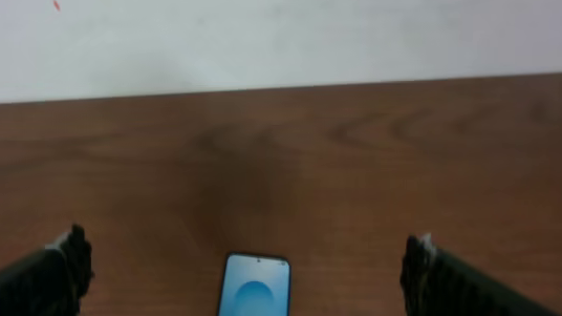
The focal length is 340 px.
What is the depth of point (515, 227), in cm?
42.9
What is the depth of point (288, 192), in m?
0.455
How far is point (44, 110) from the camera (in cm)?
53.1
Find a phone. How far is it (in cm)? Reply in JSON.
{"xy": [254, 302], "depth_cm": 36.7}
